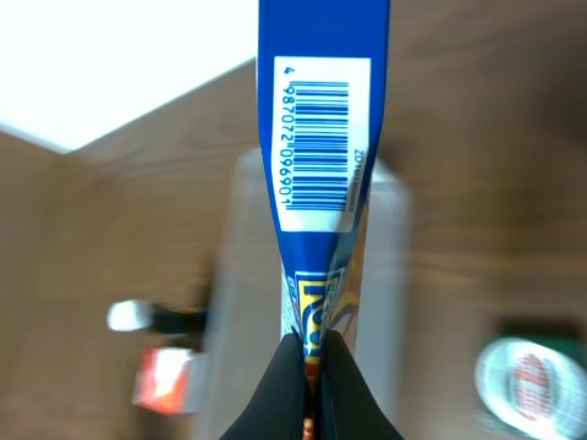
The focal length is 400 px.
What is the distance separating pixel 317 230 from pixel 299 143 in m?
0.017

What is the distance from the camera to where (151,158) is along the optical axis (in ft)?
2.338

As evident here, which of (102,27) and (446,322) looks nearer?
(446,322)

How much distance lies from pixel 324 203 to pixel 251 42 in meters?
0.565

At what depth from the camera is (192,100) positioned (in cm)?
67.4

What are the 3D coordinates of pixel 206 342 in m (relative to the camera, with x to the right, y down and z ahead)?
(-0.107, 0.151, 0.493)

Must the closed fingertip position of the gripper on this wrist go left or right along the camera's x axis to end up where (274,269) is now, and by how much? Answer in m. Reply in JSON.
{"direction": "left", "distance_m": 0.025}

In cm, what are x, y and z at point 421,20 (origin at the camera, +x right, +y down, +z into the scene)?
(13.6, -21.3, 41.3)

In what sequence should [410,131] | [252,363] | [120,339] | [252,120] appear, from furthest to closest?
[120,339], [252,120], [252,363], [410,131]

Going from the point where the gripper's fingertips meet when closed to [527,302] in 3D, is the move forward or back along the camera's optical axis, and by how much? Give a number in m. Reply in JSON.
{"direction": "forward", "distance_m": 0.188}

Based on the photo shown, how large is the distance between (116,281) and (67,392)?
207mm

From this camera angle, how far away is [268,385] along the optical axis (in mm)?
73

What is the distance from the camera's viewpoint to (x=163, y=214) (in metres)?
0.635

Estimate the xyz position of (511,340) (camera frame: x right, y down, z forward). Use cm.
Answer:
(16.0, 8.8, 28.2)

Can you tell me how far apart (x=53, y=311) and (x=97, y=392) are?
0.263 m

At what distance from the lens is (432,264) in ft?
1.106

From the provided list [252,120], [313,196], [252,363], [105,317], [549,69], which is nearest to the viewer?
[313,196]

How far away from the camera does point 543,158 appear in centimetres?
30.1

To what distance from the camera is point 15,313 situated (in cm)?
88.4

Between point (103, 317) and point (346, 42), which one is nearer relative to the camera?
point (346, 42)

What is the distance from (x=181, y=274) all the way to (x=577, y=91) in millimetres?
495

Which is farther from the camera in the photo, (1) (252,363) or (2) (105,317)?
(2) (105,317)

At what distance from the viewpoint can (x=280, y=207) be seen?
7.6cm

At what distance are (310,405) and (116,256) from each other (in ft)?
2.298

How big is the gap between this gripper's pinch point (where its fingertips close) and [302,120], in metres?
0.057

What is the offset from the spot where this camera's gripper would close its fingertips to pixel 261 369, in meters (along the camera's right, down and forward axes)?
(-0.038, 0.126, 0.332)

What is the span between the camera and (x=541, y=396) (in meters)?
0.243
